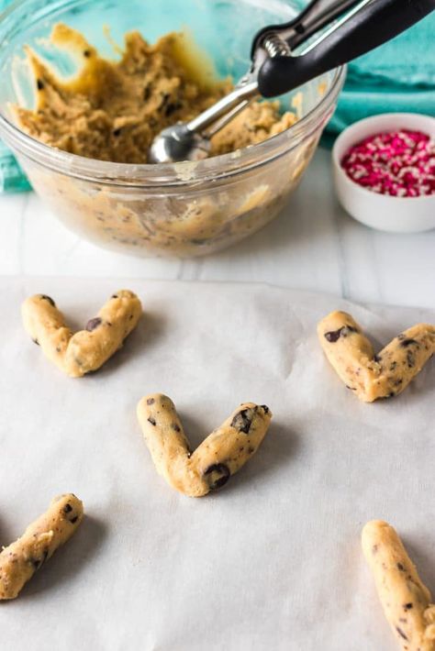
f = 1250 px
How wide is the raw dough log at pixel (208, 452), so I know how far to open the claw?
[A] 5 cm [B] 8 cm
[A]
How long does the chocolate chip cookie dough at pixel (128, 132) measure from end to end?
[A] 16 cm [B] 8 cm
[A]
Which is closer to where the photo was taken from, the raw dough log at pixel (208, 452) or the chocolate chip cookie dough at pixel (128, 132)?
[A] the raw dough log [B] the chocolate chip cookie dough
[A]
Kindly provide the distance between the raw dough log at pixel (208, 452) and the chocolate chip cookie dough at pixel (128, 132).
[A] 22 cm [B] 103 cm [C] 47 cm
[A]
